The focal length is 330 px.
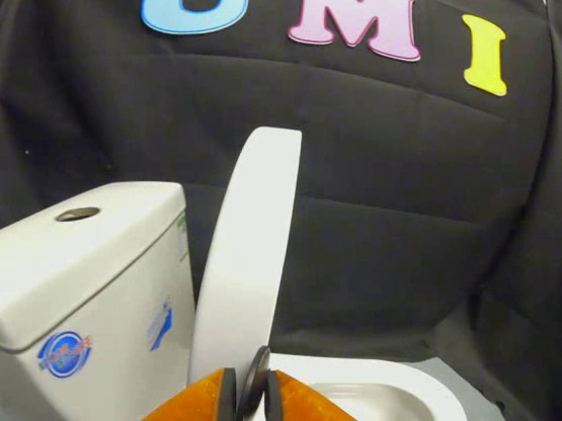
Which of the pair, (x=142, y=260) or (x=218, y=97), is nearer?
(x=142, y=260)

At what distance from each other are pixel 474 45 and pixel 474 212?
0.568 meters

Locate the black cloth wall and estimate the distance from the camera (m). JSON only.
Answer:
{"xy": [426, 198], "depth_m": 0.821}

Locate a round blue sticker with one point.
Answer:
(64, 353)

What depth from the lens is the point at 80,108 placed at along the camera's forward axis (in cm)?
73.1

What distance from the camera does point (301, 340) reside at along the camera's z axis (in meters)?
0.939

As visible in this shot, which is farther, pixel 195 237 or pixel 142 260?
pixel 195 237

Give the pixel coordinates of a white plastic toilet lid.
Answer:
(246, 253)

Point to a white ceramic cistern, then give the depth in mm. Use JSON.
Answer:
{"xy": [66, 300], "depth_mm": 181}

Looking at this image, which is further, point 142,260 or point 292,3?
point 292,3

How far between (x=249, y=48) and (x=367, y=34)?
30.2 cm

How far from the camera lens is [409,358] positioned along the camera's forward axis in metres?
0.946

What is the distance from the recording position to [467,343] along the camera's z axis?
92.1 centimetres

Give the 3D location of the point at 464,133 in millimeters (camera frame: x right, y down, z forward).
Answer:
(494, -249, 777)

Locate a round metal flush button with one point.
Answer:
[77,214]

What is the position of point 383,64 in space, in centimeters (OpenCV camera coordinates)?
(26.2, -42.7, 73.6)

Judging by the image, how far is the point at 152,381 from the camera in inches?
11.67

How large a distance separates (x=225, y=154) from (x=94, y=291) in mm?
608

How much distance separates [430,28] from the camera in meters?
0.718

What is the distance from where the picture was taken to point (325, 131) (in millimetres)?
771

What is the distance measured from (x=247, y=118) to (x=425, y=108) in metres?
0.452

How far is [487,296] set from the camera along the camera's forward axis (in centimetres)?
91.3

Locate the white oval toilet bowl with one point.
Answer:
(404, 400)
